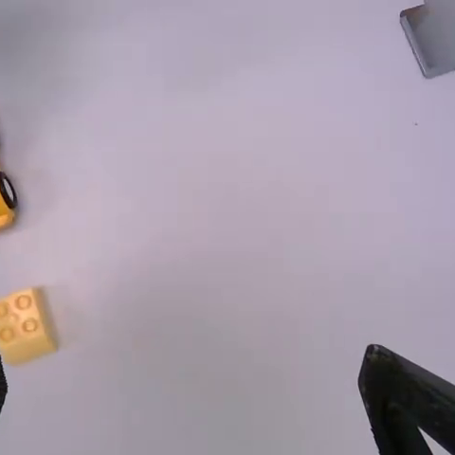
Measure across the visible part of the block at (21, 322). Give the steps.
Real span: about 4.7 cm
Opposite edges: (13, 293), (32, 360)
Apparent span = sqrt((32 - 13)^2 + (360 - 293)^2) = 70 px
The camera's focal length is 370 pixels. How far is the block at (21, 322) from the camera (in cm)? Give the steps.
Distance from the camera = focal length * real span / apparent span = 370 * 4.7 / 70 = 24.8 cm
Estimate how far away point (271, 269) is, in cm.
28.7
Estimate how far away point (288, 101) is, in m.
0.304
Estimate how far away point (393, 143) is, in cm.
31.2
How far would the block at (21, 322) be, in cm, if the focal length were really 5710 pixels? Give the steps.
Distance from the camera = focal length * real span / apparent span = 5710 * 4.7 / 70 = 383.4 cm
